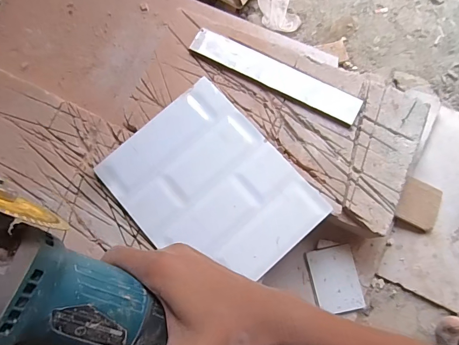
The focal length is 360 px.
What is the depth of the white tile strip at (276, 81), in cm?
49.2
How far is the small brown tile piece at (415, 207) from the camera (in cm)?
51.8
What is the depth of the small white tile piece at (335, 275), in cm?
50.0
